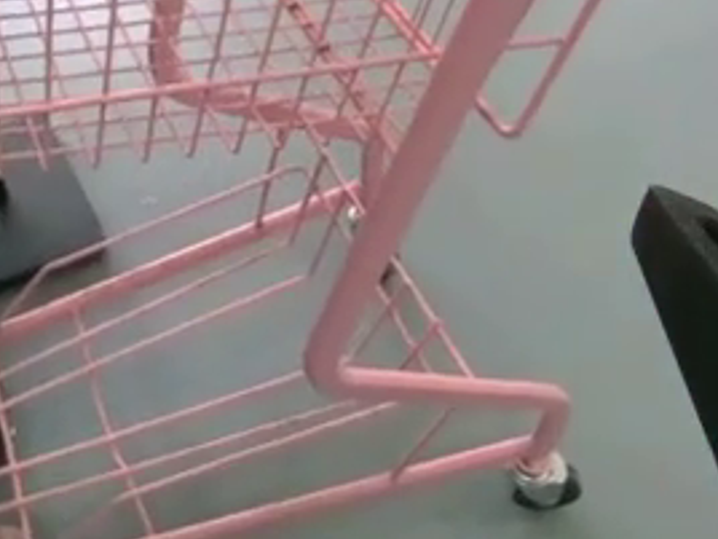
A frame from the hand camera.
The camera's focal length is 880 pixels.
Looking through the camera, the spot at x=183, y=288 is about 113 cm away.
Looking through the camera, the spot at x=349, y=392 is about 67 cm away.
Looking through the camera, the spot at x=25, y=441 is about 98 cm away.
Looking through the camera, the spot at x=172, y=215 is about 126 cm away.
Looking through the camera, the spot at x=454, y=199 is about 134 cm away.
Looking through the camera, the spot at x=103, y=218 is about 126 cm away.
